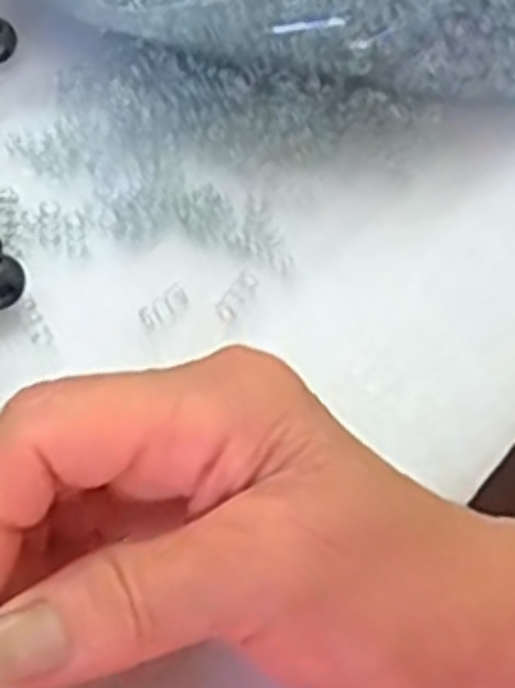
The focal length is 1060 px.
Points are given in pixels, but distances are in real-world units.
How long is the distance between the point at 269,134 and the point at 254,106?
0.013 m

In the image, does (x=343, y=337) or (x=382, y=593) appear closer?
(x=382, y=593)

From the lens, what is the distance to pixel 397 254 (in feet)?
1.174

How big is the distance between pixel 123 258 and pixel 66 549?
11.3 cm

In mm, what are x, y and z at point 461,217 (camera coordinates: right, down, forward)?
(69, -44, 366)

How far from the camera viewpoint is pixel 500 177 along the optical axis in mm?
376

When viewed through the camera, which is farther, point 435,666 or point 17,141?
point 17,141

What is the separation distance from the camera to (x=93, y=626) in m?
0.220

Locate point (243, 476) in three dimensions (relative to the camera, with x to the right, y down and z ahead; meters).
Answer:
(-0.003, 0.027, 0.223)

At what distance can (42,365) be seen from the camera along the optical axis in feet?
1.063

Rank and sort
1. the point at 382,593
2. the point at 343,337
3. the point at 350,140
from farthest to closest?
the point at 350,140
the point at 343,337
the point at 382,593

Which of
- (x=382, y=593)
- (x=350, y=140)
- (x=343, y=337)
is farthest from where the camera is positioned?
(x=350, y=140)

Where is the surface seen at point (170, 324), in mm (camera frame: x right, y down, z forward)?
(-28, -6, 333)

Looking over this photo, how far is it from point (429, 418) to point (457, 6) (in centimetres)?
14.0

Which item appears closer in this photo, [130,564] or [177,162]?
[130,564]

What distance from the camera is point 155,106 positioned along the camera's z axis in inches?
14.72

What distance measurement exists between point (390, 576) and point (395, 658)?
0.018m

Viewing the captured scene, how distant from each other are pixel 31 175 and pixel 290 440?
0.591 feet

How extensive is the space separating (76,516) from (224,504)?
55 mm

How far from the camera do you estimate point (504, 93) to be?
37.8cm

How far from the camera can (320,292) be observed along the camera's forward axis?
0.345 metres

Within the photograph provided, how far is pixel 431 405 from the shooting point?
32.9cm

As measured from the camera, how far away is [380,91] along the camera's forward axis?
0.378 m
